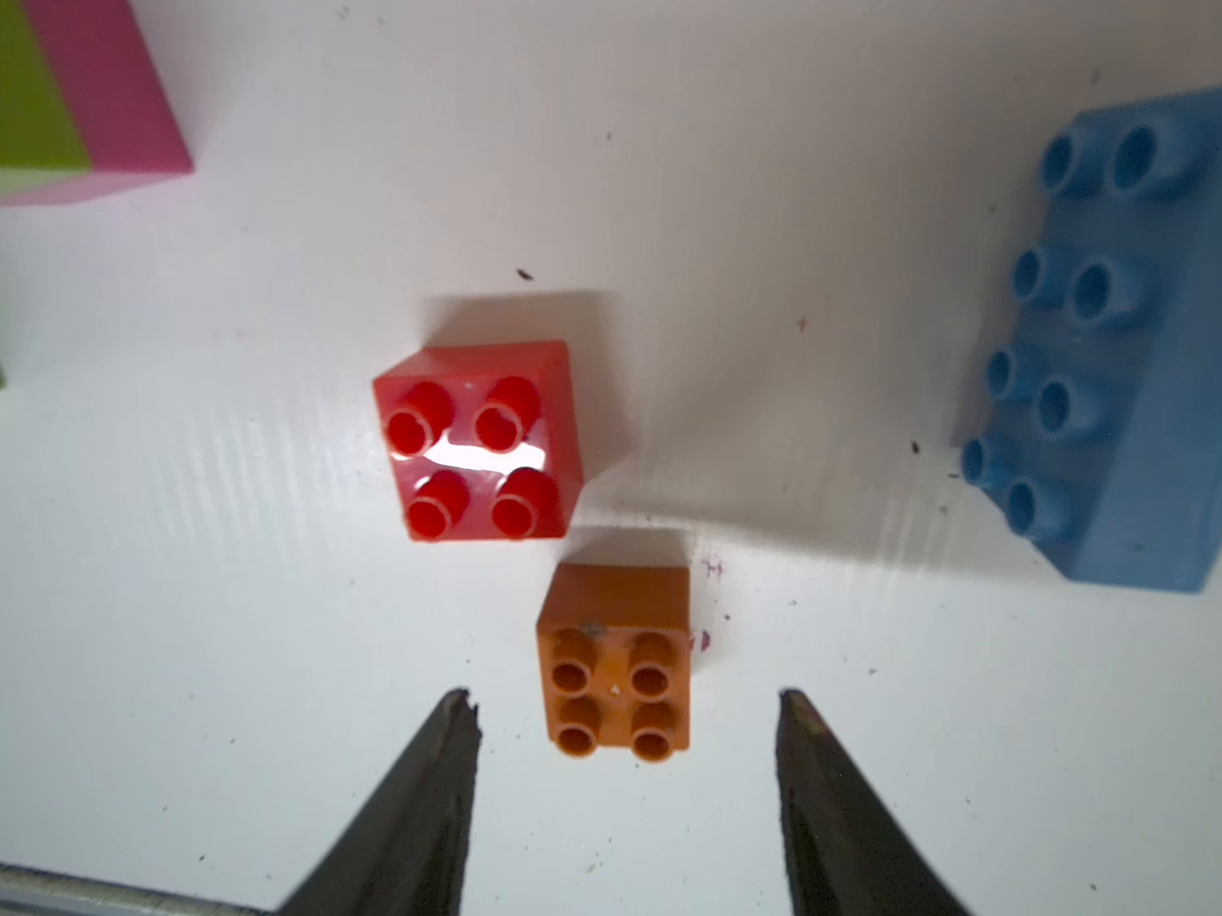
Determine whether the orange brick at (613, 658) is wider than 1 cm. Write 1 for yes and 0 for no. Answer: 1
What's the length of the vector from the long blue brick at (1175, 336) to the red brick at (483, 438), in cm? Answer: 10.0
